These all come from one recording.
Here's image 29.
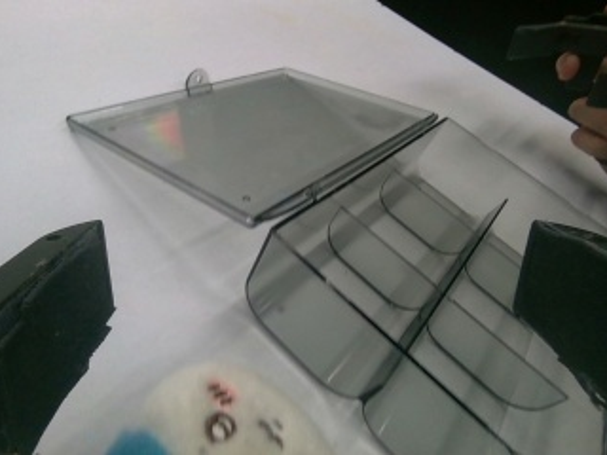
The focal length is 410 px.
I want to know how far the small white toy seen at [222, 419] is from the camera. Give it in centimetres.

10 centimetres

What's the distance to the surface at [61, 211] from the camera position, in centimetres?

16 centimetres

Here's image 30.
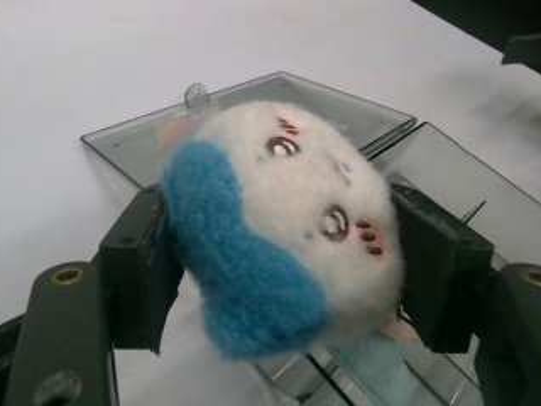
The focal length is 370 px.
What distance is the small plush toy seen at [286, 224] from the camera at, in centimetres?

7 centimetres

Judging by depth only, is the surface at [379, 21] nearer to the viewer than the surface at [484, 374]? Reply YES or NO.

NO

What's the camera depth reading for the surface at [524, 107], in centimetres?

42 centimetres

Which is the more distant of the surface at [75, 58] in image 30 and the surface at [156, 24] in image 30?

the surface at [156, 24] in image 30

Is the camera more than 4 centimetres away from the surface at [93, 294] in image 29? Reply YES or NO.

YES

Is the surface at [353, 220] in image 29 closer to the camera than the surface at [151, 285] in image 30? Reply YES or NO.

NO

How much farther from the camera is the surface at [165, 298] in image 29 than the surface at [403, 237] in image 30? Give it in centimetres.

7 centimetres

